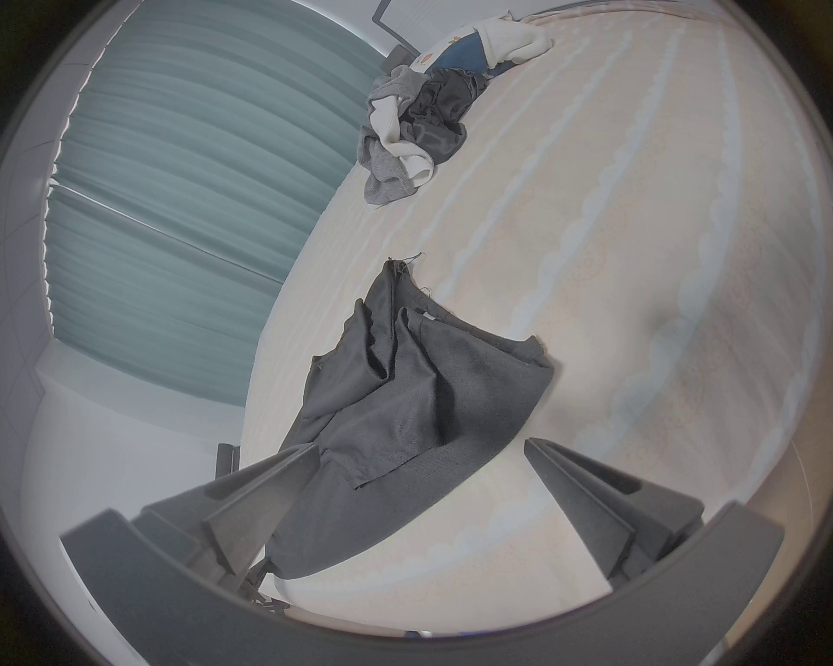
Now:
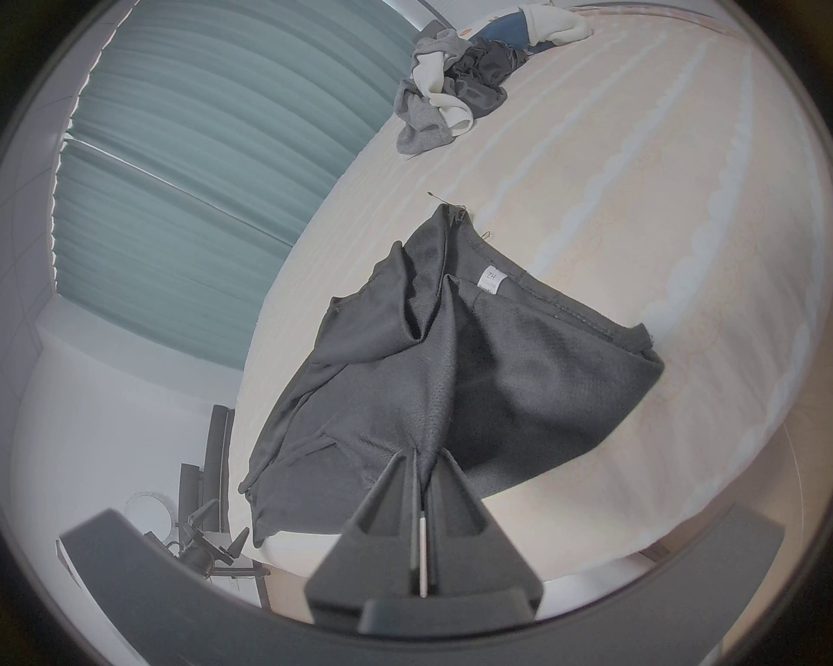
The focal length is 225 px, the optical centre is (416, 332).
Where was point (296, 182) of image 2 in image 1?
[280, 220]
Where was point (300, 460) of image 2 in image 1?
[302, 516]
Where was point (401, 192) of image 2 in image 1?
[371, 250]
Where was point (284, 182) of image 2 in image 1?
[269, 222]
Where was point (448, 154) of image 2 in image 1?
[411, 209]
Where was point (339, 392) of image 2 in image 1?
[327, 461]
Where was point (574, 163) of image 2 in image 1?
[529, 234]
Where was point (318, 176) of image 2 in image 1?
[302, 213]
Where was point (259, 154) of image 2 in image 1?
[241, 196]
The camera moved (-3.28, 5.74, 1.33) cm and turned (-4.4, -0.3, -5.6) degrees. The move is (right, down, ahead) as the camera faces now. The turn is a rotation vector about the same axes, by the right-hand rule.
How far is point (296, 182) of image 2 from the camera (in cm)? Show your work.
Match in image 1: (280, 220)
Lens distortion: too large to triangulate
Depth by eye: about 119.9 cm
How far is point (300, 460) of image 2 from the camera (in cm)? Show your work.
Match in image 1: (302, 516)
Lens distortion: too large to triangulate
Depth by eye: about 24.4 cm
